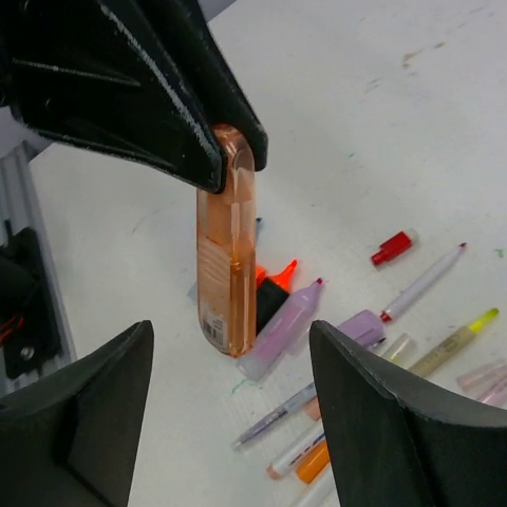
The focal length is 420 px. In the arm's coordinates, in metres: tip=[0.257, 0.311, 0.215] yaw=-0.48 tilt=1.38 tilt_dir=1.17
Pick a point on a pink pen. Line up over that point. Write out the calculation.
Pink pen: pixel (287, 324)
Spot straight below the gripper: (230, 309)
Offset right in the picture: about -0.031 m (measured in the arm's xy plane; from this camera angle, the point appears right of the landing spot)
Offset up in the picture: about 0.060 m (measured in the arm's xy plane; from this camera angle, the point appears below the landing spot)
Picture right, in the arm's axes = (cos(yaw), sin(yaw)) = (cos(-0.48), sin(-0.48)) = (0.887, -0.462)
Picture up, in the arm's axes = (-sin(yaw), cos(yaw)) = (0.462, 0.887)
Move = offset right * picture right + offset up * picture up = -0.031 * (0.887, -0.462) + 0.060 * (0.462, 0.887) = (0.000, 0.068) m
Target = tip + move = (0.257, 0.311) + (0.000, 0.068) = (0.257, 0.379) m
Length of the move = sqrt(0.000^2 + 0.068^2) = 0.068 m
Lined up to begin with (within 0.02 m)? 0.068 >= 0.02, so no
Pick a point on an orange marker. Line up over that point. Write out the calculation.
Orange marker: pixel (316, 459)
Spot straight below the gripper: (230, 309)
Offset right in the picture: about -0.018 m (measured in the arm's xy plane; from this camera angle, the point appears right of the landing spot)
Offset up in the picture: about -0.042 m
Picture right, in the arm's axes = (cos(yaw), sin(yaw)) = (cos(-0.48), sin(-0.48)) = (0.887, -0.462)
Picture up, in the arm's axes = (-sin(yaw), cos(yaw)) = (0.462, 0.887)
Move = offset right * picture right + offset up * picture up = -0.018 * (0.887, -0.462) + (-0.042) * (0.462, 0.887) = (-0.035, -0.029) m
Target = tip + move = (0.257, 0.311) + (-0.035, -0.029) = (0.222, 0.282) m
Length of the move = sqrt((-0.035)^2 + (-0.029)^2) = 0.045 m
Lined up to begin with (within 0.02 m)? 0.045 >= 0.02, so no
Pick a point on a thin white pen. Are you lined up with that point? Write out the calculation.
Thin white pen: pixel (427, 280)
Spot straight below the gripper: (230, 309)
Offset right in the picture: about 0.080 m
Offset up in the picture: about 0.084 m
Picture right, in the arm's axes = (cos(yaw), sin(yaw)) = (cos(-0.48), sin(-0.48)) = (0.887, -0.462)
Picture up, in the arm's axes = (-sin(yaw), cos(yaw)) = (0.462, 0.887)
Move = offset right * picture right + offset up * picture up = 0.080 * (0.887, -0.462) + 0.084 * (0.462, 0.887) = (0.110, 0.038) m
Target = tip + move = (0.257, 0.311) + (0.110, 0.038) = (0.367, 0.349) m
Length of the move = sqrt(0.110^2 + 0.038^2) = 0.116 m
Lined up (within 0.02 m)? 0.116 >= 0.02, so no
